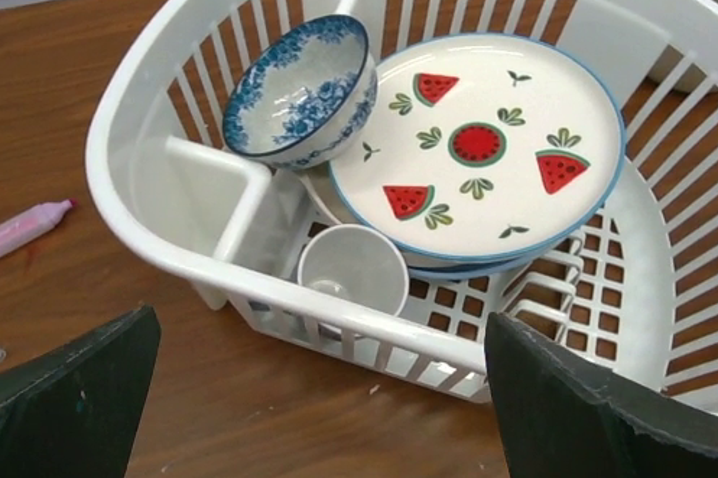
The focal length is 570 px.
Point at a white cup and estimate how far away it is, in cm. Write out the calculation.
Location: (348, 262)
Edges: (305, 247), (408, 280)
Size in the image = √((408 − 305)² + (280 − 247)²) = 108 px
Actual size ≈ 6.6 cm
Depth = focal length × actual size / size in the image = 570 × 6.6 / 108 = 34.8 cm
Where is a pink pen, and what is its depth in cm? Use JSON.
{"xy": [2, 240], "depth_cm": 42.6}
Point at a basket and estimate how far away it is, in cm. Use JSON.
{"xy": [673, 290], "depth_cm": 41.4}
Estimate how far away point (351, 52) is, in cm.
38.9
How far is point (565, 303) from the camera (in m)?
0.41
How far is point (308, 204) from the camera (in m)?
0.45
